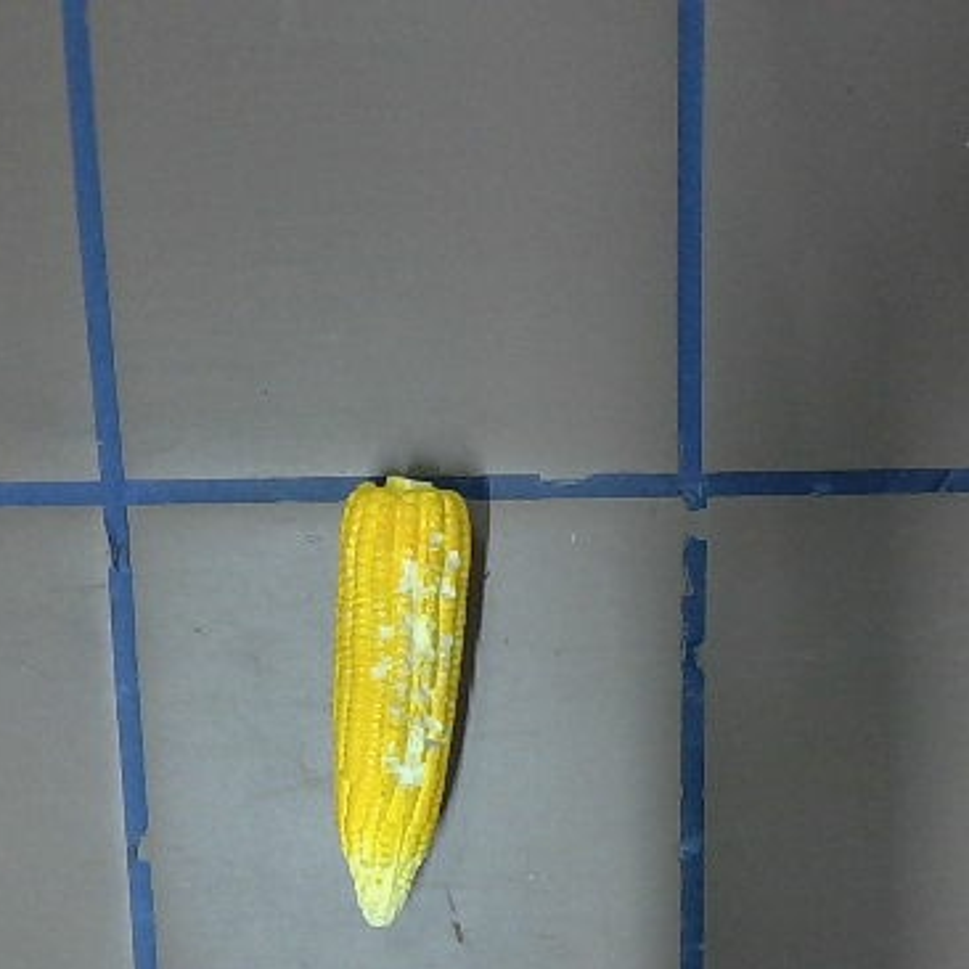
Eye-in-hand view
real length of the corn at 403,689 (cm): 18.2
camera range to the corn at 403,689 (cm): 47.3
the corn at 403,689 width (cm): 4.9
